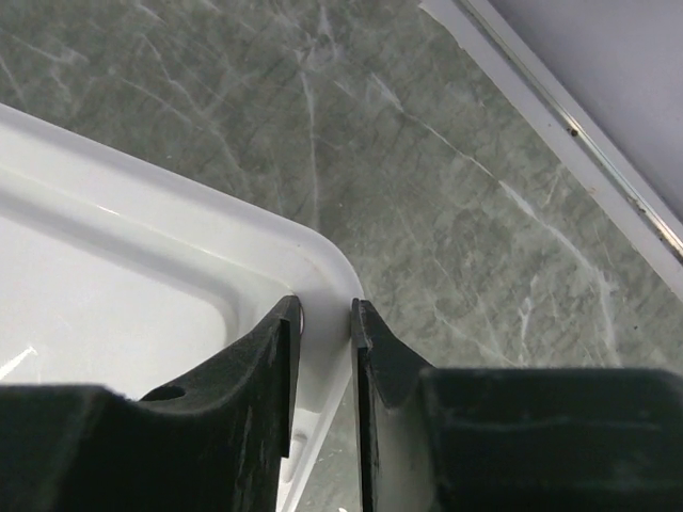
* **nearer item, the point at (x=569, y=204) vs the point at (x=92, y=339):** The point at (x=92, y=339).
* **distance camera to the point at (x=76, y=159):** 15 cm.
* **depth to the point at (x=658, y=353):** 30 cm.
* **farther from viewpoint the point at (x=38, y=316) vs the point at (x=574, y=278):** The point at (x=574, y=278).
